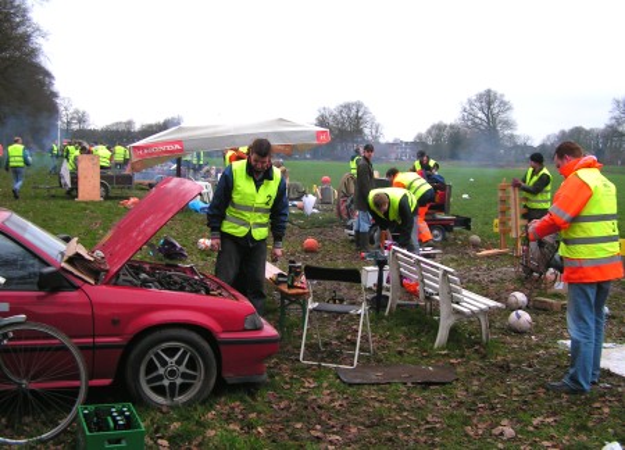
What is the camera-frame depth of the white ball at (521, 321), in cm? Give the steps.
Opposite edges: (507, 321), (532, 321)
Actual span across the view ≈ 29.2 cm
Apparent span = 532 - 507 = 25 px
Focal length ≈ 650 px
Depth = focal length × actual span / apparent span = 650 × 29.2 / 25 = 759.2 cm
